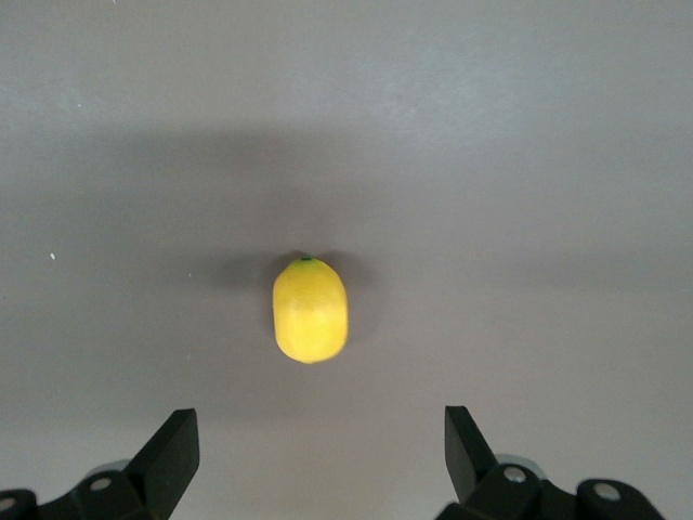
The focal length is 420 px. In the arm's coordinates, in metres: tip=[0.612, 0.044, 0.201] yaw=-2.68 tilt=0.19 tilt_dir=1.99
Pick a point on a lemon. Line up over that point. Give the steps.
Lemon: pixel (310, 308)
Where the gripper would land: (334, 270)
Gap right in the picture ≈ -0.018 m
Gap up in the picture ≈ -0.020 m
Picture right, in the arm's axes = (cos(yaw), sin(yaw)) = (cos(-2.68), sin(-2.68)) = (-0.895, -0.445)
Picture up, in the arm's axes = (-sin(yaw), cos(yaw)) = (0.445, -0.895)
Move = gap right × picture right + gap up × picture up = -0.018 × (-0.895, -0.445) + (-0.020) × (0.445, -0.895) = (0.007, 0.026) m
New position = tip + move = (0.612, 0.044) + (0.007, 0.026) = (0.619, 0.070) m
Length of the move = √(0.007² + 0.026²) = 0.027 m
Lined up before the move (within 0.02 m)? 0.027 ≥ 0.02, so no
